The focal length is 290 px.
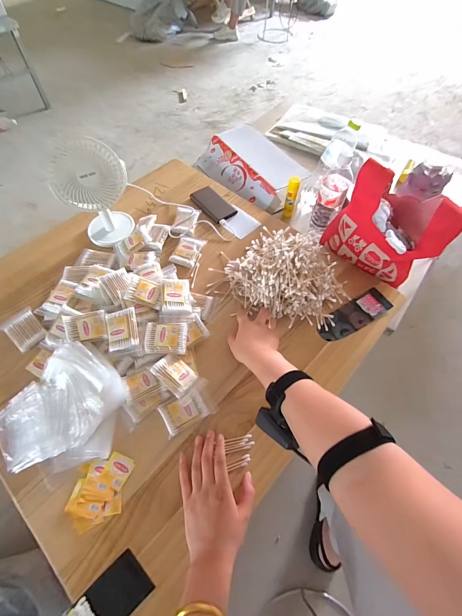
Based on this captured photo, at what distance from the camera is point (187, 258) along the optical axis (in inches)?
26.53

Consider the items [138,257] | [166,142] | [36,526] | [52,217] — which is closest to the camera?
[36,526]

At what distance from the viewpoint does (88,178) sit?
56.8cm

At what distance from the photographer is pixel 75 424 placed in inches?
18.49

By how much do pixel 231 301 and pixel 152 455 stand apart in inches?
12.82

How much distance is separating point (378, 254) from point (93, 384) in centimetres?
60.0

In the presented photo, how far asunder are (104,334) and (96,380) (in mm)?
89

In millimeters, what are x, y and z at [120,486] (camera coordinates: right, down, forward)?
(-173, 281, 457)

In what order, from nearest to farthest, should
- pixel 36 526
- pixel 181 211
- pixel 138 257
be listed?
pixel 36 526 < pixel 138 257 < pixel 181 211

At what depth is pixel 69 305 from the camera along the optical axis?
0.586 meters

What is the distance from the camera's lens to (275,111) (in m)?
1.155

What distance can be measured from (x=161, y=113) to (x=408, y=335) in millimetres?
2037

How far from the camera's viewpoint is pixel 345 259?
0.684m

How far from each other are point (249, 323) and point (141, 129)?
73.75 inches

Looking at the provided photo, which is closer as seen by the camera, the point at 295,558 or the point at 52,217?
the point at 295,558

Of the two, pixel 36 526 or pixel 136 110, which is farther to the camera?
pixel 136 110

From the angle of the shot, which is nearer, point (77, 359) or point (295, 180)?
point (77, 359)

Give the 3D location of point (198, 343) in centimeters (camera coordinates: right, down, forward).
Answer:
(-6.4, 6.9, 56.1)

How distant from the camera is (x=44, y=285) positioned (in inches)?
26.00

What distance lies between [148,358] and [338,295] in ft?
1.335

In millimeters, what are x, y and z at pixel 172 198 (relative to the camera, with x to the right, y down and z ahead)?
(-162, -308, 812)

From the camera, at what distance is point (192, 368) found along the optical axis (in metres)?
0.546

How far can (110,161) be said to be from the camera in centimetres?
62.4
